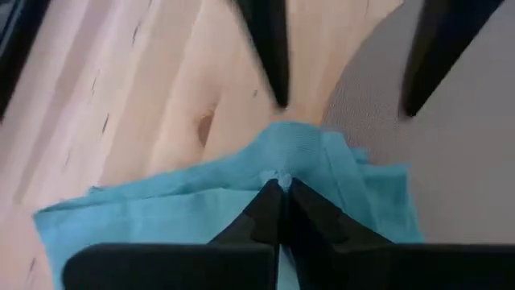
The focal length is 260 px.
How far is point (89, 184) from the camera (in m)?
0.225
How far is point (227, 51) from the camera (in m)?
0.219
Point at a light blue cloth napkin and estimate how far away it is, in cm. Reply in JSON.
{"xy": [217, 200], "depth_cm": 16.8}
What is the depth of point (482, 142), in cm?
16.2
